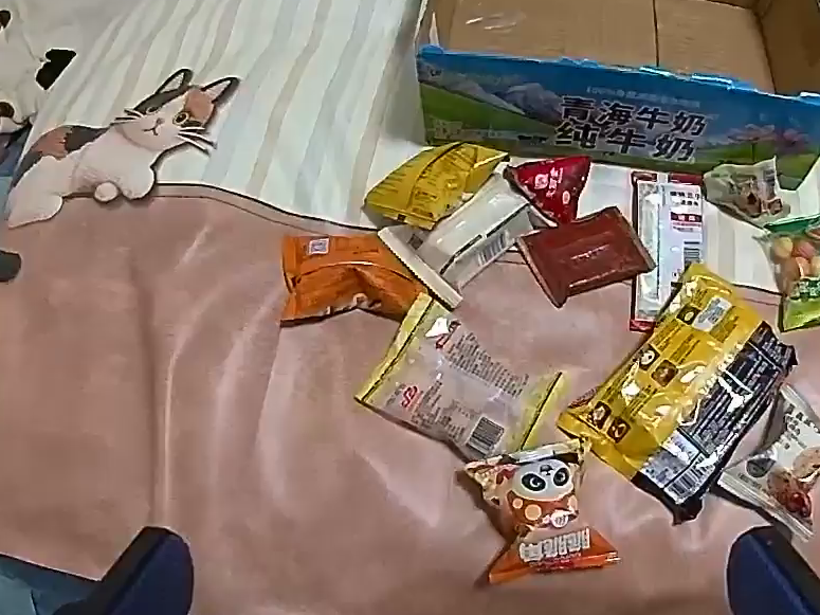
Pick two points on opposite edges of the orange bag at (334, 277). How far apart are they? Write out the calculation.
Real size ~ 11.3 cm
Opposite edges: (284, 279), (410, 275)
Size in the image = sqrt((410 - 284)**2 + (279 - 275)**2) = 126 px
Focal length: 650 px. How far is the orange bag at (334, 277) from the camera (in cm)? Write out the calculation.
Distance = focal length * real size / size in the image = 650 * 11.3 / 126 = 58.3 cm
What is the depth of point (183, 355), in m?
0.523
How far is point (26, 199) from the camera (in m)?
0.555
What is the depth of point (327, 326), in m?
0.571
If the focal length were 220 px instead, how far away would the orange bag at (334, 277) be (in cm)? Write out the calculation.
Distance = focal length * real size / size in the image = 220 * 11.3 / 126 = 19.7 cm
